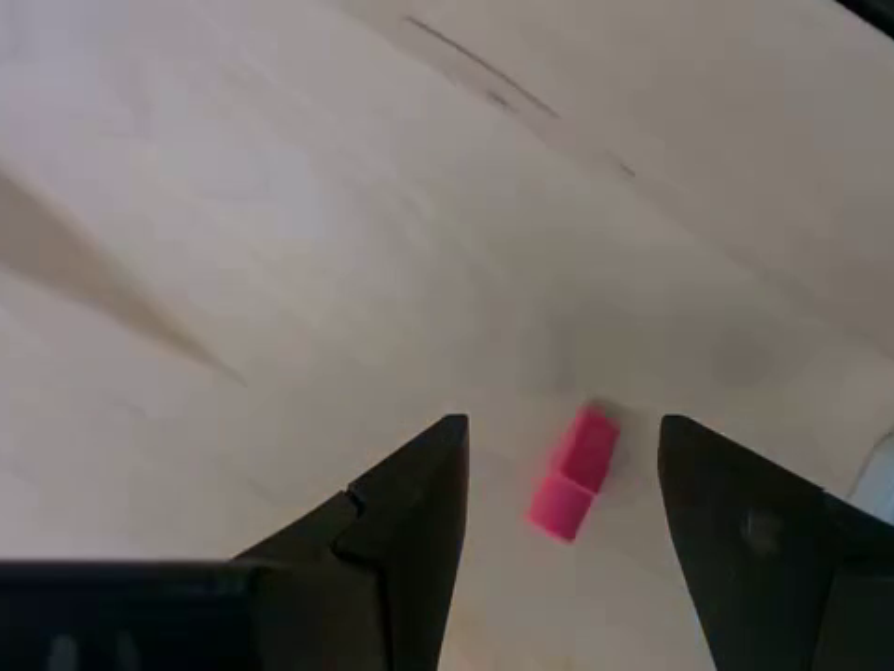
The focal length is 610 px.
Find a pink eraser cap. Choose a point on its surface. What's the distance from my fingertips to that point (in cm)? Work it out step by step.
Where the fingertips would meet: at (575, 445), depth ≈ 11.0 cm
Pink eraser cap: at (559, 509), depth ≈ 12.3 cm
Ahead = object depth - fingertip depth = 12.3 - 11.0 = 1.3 cm
Right of the fingertips ≈ -0.2 cm
Down from the fingertips ≈ 1.5 cm
Straight-line distance = √(ahead² + right² + down²) = √(1.3² + (-0.2)² + 1.5²) = 2.0 cm
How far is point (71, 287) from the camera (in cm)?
12.2
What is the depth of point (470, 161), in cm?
12.1
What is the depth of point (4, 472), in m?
0.13
